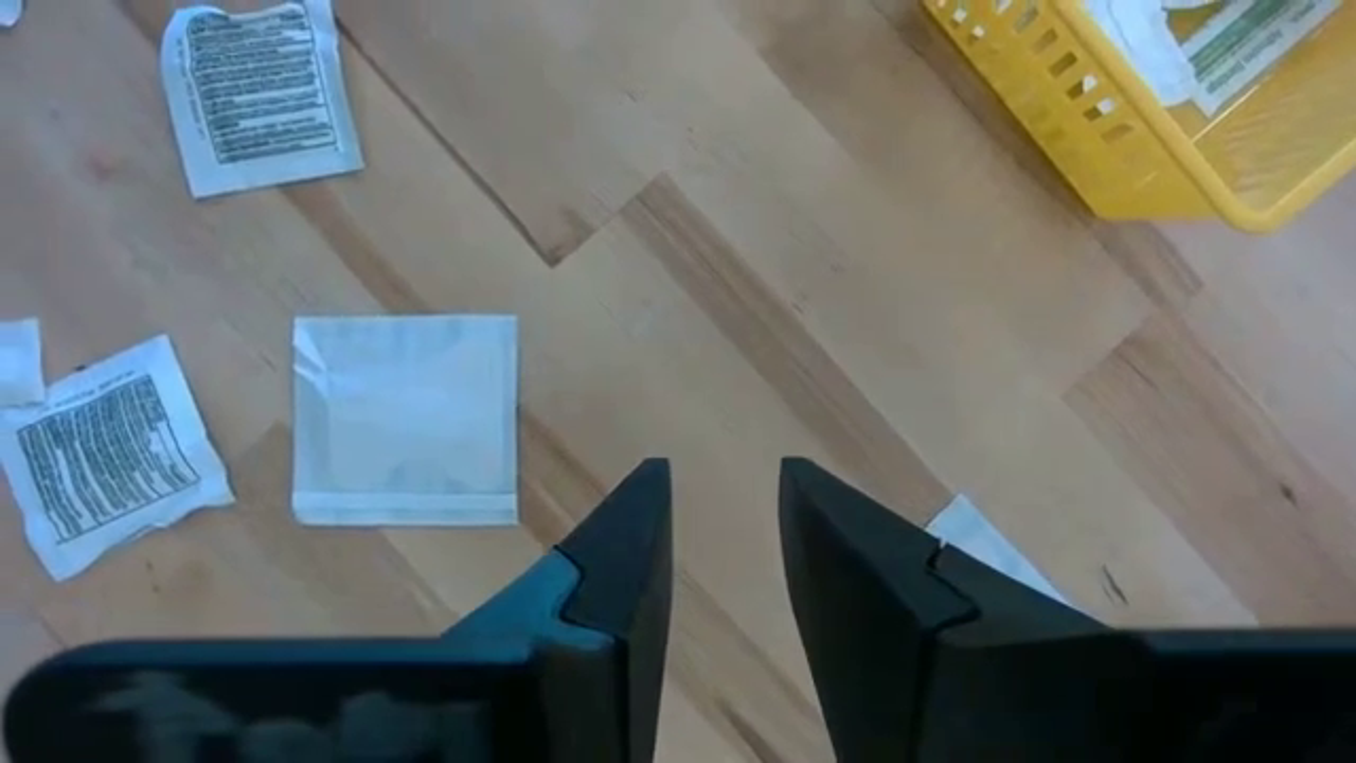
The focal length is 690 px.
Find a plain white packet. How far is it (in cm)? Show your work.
Pixel: (403, 378)
Endpoints: (295, 420), (515, 420)
Apparent span = 515 - 295 = 220 px
Real span ≈ 6.3 cm
Distance = focal length × real span / apparent span = 690 × 6.3 / 220 = 19.8 cm
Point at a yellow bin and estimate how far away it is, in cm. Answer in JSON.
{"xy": [1155, 162], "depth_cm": 15.9}
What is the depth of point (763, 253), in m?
0.201
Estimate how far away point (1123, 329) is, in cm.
20.4
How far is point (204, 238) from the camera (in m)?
0.197
